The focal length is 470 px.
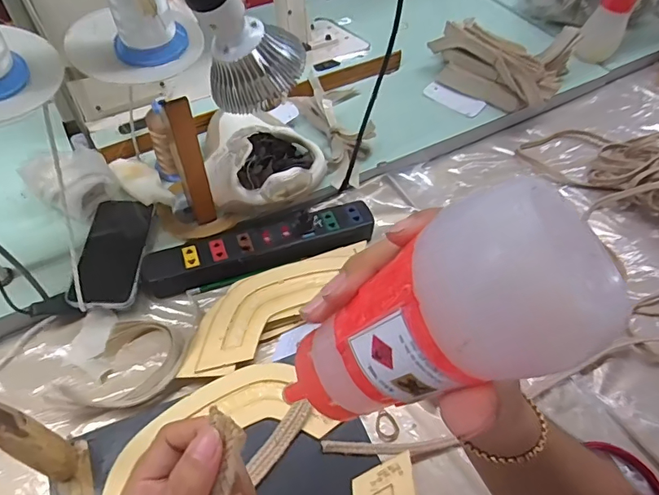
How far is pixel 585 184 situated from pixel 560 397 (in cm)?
35.8

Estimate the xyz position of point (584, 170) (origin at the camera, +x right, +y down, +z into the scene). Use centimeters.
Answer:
(39.7, -12.0, 74.9)

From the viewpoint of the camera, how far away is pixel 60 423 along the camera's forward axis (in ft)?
1.604

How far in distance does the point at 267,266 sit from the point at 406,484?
0.293 m

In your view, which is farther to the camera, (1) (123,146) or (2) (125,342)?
(1) (123,146)

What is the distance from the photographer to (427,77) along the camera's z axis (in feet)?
2.736

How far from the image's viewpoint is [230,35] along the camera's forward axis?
372mm

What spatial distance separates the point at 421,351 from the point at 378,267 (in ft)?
0.160

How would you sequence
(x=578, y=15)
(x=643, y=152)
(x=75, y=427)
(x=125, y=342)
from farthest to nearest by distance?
(x=578, y=15)
(x=643, y=152)
(x=125, y=342)
(x=75, y=427)

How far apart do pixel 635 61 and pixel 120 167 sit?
0.981 m

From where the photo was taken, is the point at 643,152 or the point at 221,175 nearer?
the point at 221,175

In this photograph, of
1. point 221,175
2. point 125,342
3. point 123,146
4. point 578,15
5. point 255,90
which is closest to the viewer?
point 255,90

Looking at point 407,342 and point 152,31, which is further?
point 152,31

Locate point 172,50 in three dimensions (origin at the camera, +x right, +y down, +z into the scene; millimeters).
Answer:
(-154, -192, 451)

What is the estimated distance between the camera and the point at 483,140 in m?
0.802

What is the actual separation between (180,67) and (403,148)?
0.419 meters

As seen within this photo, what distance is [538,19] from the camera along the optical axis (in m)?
0.974

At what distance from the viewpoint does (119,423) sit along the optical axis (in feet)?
1.580

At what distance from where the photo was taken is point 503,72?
29.90 inches

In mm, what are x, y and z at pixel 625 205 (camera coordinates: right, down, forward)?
(446, -64, 725)

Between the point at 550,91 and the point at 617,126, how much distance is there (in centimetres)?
16.3

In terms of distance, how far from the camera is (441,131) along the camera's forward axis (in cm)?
79.8

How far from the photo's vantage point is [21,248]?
1.852 ft
